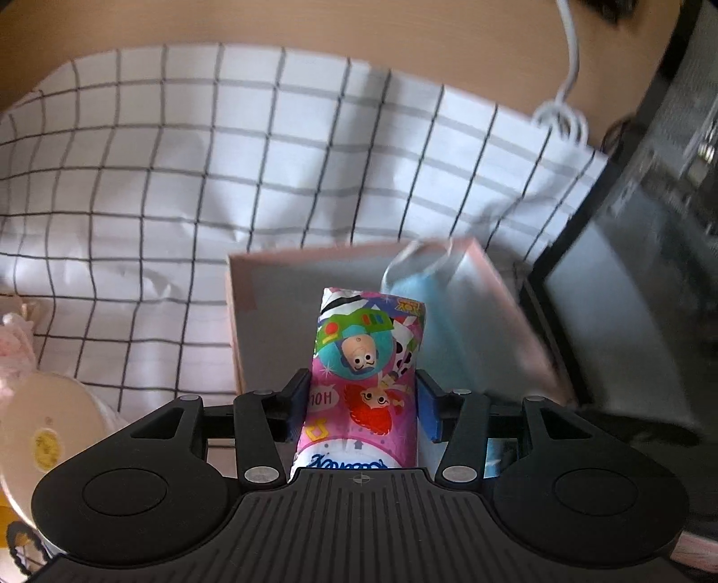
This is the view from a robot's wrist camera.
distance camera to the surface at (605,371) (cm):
23.5
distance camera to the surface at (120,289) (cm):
22.7
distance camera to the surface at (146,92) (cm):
18.5
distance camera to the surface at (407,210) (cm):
30.3
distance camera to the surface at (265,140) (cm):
22.6
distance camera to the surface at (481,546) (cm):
4.0
